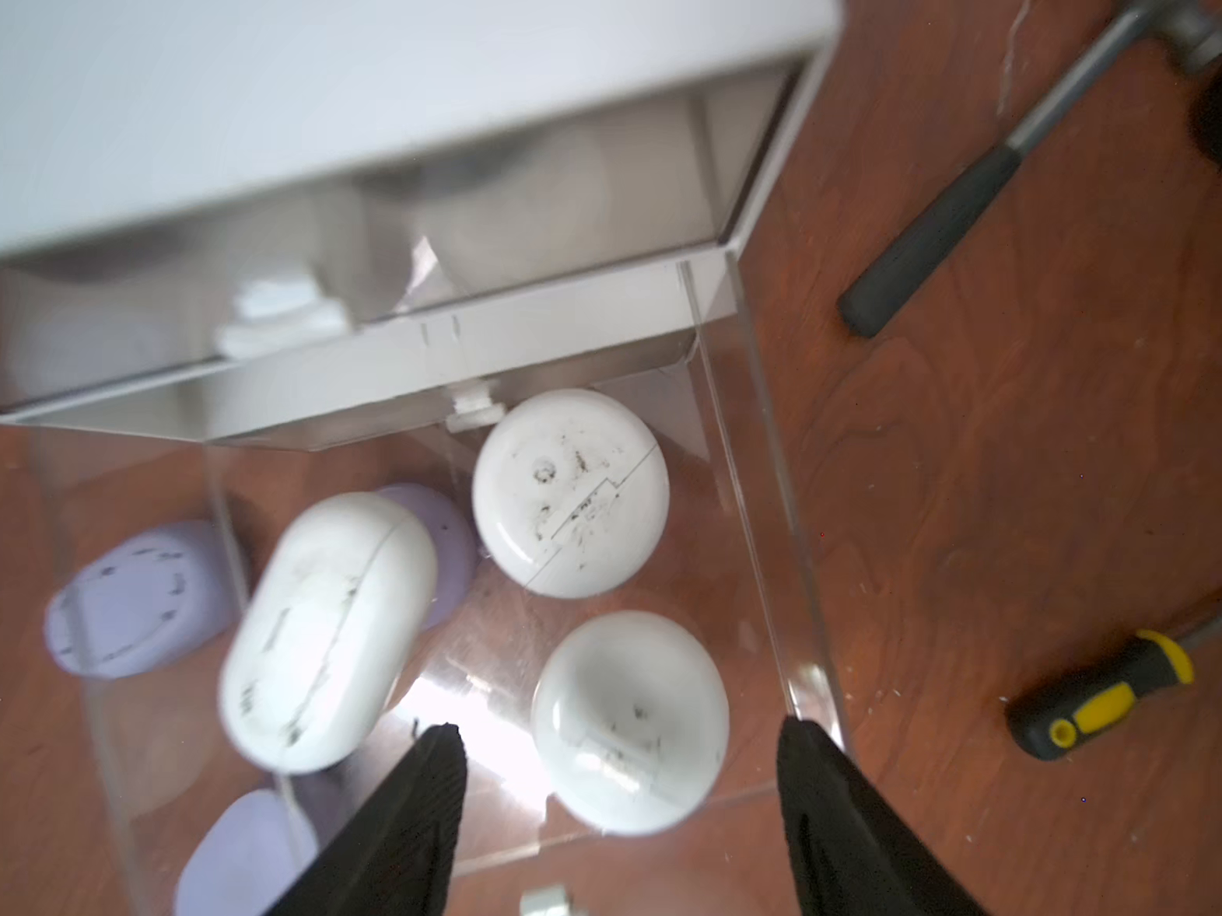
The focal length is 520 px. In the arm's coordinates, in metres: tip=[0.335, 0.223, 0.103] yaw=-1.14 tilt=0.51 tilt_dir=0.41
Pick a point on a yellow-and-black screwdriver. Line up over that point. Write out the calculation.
Yellow-and-black screwdriver: pixel (1101, 695)
Where the gripper would land: (628, 697)
Error right in the picture: about 0.159 m
Error up in the picture: about -0.018 m
Picture right, in the arm's axes = (cos(yaw), sin(yaw)) = (cos(-1.14), sin(-1.14)) = (0.418, -0.909)
Picture up, in the arm's axes = (-sin(yaw), cos(yaw)) = (0.909, 0.418)
Move = error right * picture right + error up * picture up = 0.159 * (0.418, -0.909) + (-0.018) * (0.909, 0.418) = (0.050, -0.152) m
Goal = tip + move = (0.335, 0.223) + (0.050, -0.152) = (0.385, 0.071) m
Distance to move = sqrt(0.050^2 + (-0.152)^2) = 0.160 m
Already lined up (within 0.02 m)? 0.160 >= 0.02, so no
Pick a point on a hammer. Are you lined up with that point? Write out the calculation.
Hammer: pixel (946, 218)
Where the gripper would land: (628, 697)
Error right in the picture: about 0.113 m
Error up in the picture: about 0.136 m
Picture right, in the arm's axes = (cos(yaw), sin(yaw)) = (cos(-1.14), sin(-1.14)) = (0.418, -0.909)
Picture up, in the arm's axes = (-sin(yaw), cos(yaw)) = (0.909, 0.418)
Move = error right * picture right + error up * picture up = 0.113 * (0.418, -0.909) + 0.136 * (0.909, 0.418) = (0.171, -0.046) m
Goal = tip + move = (0.335, 0.223) + (0.171, -0.046) = (0.506, 0.177) m
Distance to move = sqrt(0.171^2 + (-0.046)^2) = 0.177 m
Lined up (within 0.02 m)? 0.177 >= 0.02, so no
